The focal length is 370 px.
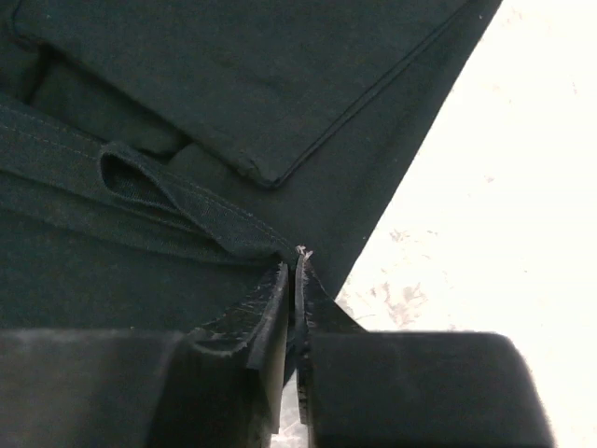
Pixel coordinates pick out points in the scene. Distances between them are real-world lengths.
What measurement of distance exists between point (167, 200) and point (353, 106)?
10.6cm

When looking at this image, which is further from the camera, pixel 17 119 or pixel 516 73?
pixel 516 73

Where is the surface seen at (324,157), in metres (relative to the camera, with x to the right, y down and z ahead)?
(0.010, -0.034, 0.193)

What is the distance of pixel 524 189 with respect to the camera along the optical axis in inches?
9.12

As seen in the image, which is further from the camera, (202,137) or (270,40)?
(270,40)

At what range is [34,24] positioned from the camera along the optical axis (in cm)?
15.1

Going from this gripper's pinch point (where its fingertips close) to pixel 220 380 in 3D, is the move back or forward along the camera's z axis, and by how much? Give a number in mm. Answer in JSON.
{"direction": "back", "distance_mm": 104}

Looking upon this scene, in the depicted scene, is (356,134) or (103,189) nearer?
(103,189)

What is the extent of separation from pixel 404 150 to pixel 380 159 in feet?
0.047

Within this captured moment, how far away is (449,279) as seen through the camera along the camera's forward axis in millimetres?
219

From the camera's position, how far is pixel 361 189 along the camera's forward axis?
0.647ft

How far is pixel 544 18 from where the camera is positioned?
0.768 ft

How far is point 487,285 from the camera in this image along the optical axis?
0.225 m

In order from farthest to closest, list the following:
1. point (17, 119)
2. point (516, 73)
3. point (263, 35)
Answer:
1. point (516, 73)
2. point (263, 35)
3. point (17, 119)

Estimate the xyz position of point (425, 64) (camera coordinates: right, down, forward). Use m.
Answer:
(0.068, -0.089, 0.207)

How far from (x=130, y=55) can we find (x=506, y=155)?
0.217 m

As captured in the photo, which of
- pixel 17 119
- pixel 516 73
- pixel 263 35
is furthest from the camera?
pixel 516 73

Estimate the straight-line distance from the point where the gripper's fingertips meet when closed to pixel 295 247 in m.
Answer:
0.034

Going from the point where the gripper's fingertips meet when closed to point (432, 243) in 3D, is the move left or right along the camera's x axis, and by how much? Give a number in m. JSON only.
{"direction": "right", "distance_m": 0.080}

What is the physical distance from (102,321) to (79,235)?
0.041m

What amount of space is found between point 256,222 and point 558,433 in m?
0.245

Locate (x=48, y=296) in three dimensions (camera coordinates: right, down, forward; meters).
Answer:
(-0.118, 0.034, 0.166)

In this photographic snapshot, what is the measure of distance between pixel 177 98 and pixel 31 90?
6.4 cm

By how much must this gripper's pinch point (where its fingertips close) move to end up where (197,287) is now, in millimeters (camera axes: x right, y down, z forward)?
(-48, 13, 31)

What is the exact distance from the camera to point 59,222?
165mm

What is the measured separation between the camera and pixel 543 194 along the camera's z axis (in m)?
0.235

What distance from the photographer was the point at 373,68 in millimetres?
198
